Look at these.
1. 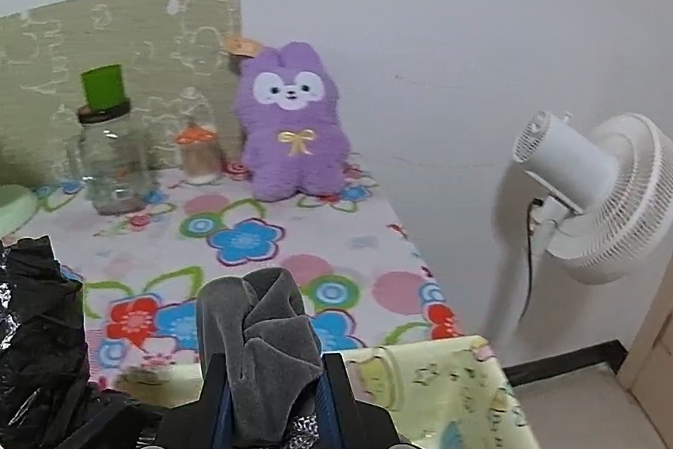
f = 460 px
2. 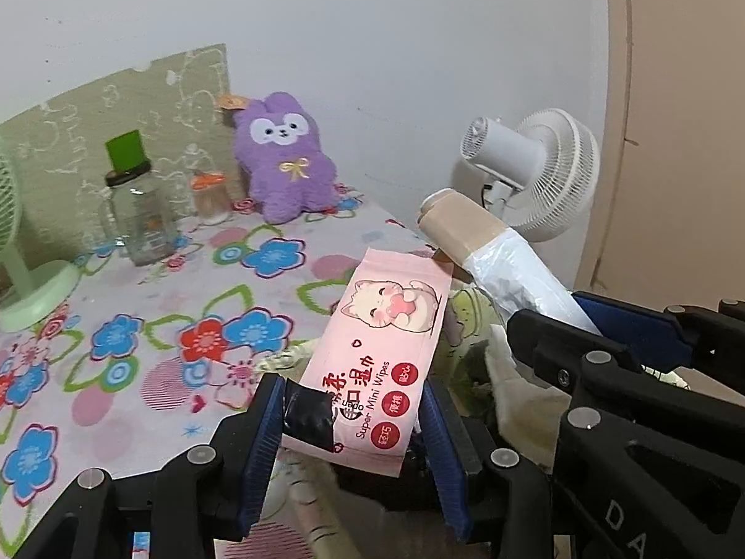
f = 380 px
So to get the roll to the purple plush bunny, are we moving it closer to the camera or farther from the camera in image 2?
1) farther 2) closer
1)
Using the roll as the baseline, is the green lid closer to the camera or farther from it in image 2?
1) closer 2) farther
2)
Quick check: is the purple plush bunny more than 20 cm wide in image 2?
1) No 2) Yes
1)
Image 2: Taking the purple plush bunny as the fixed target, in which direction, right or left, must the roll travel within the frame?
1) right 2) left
2)
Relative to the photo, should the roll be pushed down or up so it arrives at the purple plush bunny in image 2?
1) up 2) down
1)
